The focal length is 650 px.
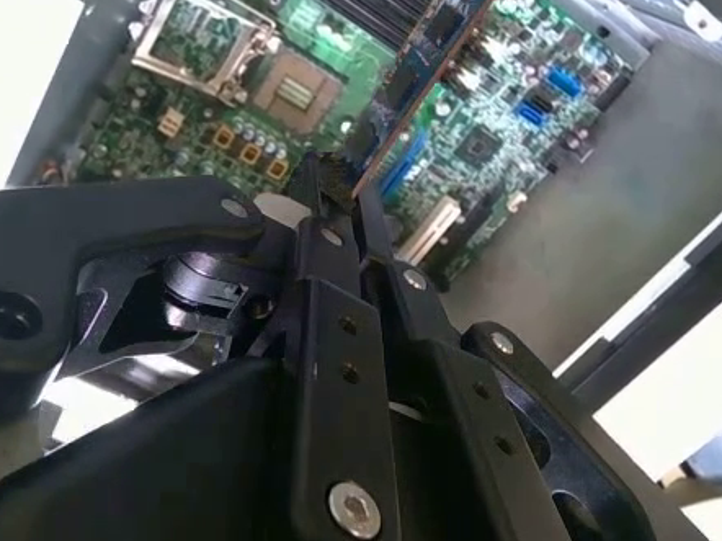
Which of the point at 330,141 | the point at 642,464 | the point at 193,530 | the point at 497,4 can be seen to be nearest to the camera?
the point at 193,530

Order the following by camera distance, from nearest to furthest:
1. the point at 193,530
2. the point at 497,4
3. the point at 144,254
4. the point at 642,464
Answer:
1. the point at 193,530
2. the point at 144,254
3. the point at 497,4
4. the point at 642,464

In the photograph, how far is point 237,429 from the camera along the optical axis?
7.7cm

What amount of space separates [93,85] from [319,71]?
122 mm

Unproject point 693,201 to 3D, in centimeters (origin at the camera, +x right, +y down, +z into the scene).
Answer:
(14.7, -3.1, 29.5)

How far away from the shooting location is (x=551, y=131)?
38.8 cm

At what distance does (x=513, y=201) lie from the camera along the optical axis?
1.339 ft

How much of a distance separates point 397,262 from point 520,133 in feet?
0.92

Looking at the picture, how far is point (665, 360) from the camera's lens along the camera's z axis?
0.28m

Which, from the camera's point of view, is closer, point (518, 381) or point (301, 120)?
point (518, 381)

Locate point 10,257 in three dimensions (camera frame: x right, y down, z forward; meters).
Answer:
(-0.041, -0.001, 0.073)

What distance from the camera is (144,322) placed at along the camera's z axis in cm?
9.9

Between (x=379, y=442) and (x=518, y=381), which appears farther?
(x=518, y=381)

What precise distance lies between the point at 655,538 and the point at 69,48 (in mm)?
217

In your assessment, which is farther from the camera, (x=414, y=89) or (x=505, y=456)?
(x=414, y=89)

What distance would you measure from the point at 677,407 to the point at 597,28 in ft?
1.07

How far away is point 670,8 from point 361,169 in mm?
179

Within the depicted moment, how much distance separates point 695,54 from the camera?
1.117 feet

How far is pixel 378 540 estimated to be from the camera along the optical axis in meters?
0.06

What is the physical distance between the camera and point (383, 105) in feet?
0.51

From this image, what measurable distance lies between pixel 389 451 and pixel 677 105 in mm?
323

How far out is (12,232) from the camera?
2.98 inches

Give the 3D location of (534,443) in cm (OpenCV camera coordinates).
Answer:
(2.7, 2.7, 10.6)
